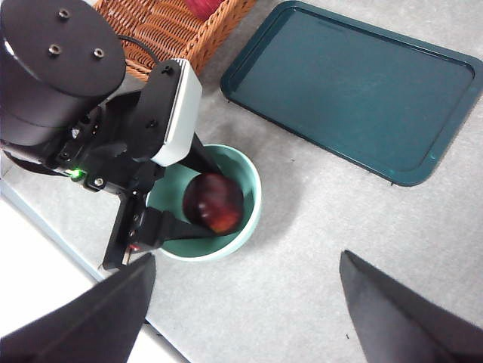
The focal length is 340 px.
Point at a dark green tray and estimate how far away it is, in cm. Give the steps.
Pixel: (355, 90)
Edge pixels: (256, 32), (457, 132)
Apparent size = sqrt((457 - 256)^2 + (132 - 32)^2) = 225 px
Physical size: about 27.0 cm
Depth = focal length * physical size / apparent size = 340 * 27.0 / 225 = 40.8 cm
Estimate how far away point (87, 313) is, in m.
0.08
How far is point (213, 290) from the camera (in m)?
0.35
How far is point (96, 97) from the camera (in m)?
0.18
